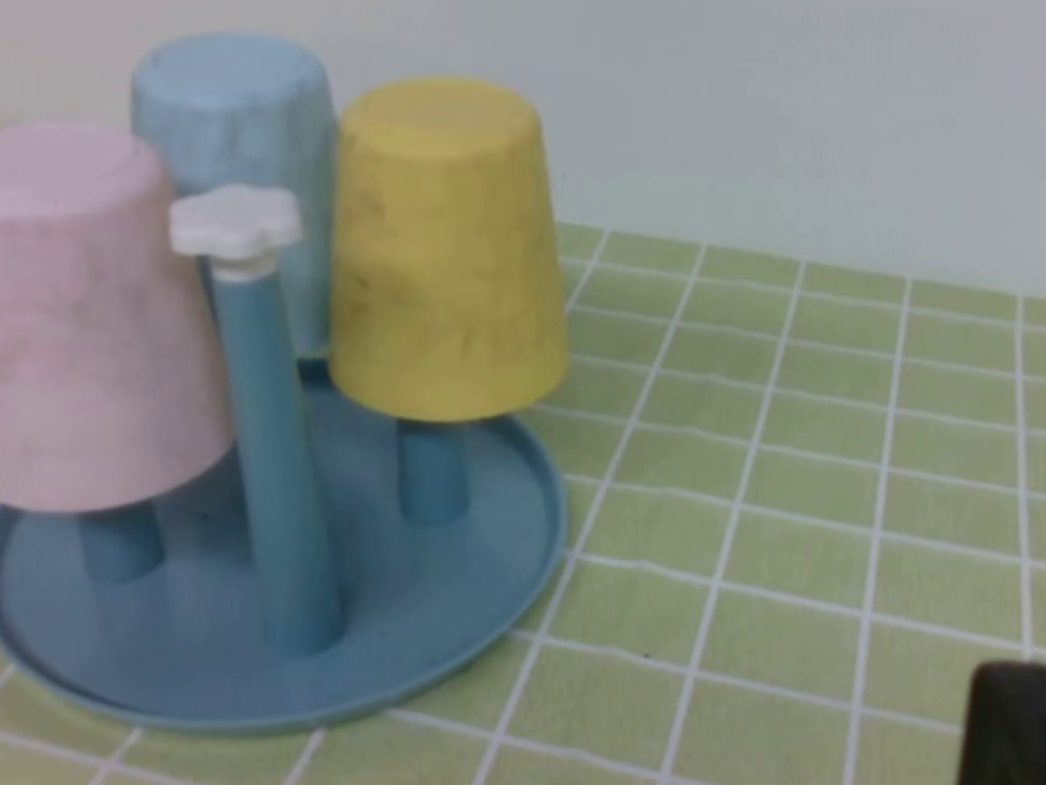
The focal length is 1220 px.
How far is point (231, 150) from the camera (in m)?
0.369
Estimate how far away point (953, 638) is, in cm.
41.0
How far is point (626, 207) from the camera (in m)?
0.621
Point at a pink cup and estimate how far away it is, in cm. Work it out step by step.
Location: (83, 351)
Edge pixels: (53, 124), (104, 509)
Apparent span = √((104 - 53)² + (509 - 124)²) = 388 px
True span ≈ 10.9 cm
Depth = focal length · true span / apparent span = 1220 · 10.9 / 388 = 34.3 cm
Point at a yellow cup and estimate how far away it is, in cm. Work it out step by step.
Location: (448, 278)
Edge pixels: (449, 79), (449, 419)
Apparent span = 419 - 79 = 340 px
True span ≈ 10.5 cm
Depth = focal length · true span / apparent span = 1220 · 10.5 / 340 = 37.7 cm
